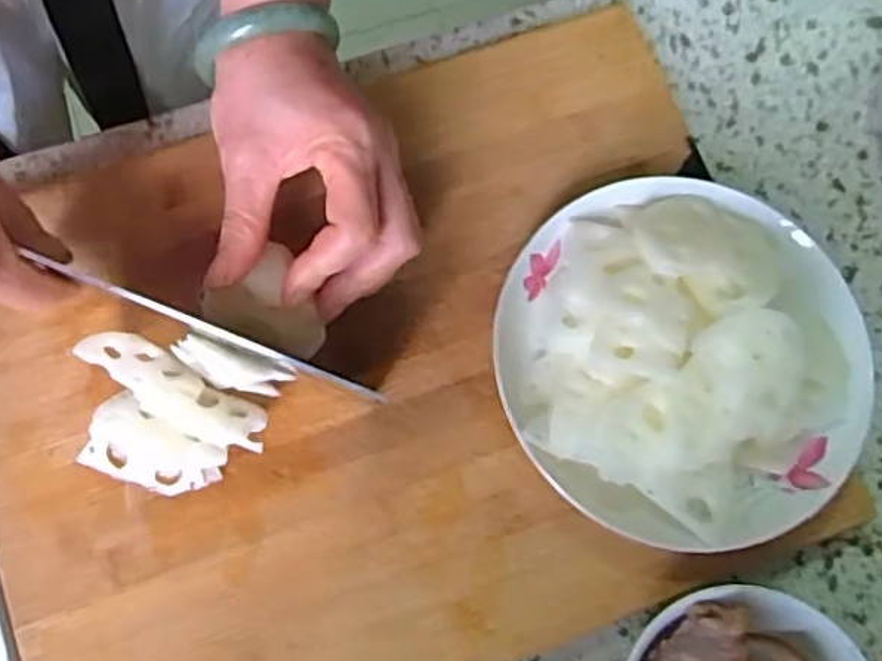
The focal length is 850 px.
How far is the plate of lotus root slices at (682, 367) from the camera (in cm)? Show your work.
Edges: (492, 365), (875, 367)
Physical span ≈ 17.2 cm
Span in pixels = √((875 − 492)² + (367 − 365)²) = 383 px
Depth = focal length × physical span ÷ span in pixels = 850 × 17.2 ÷ 383 = 38.2 cm
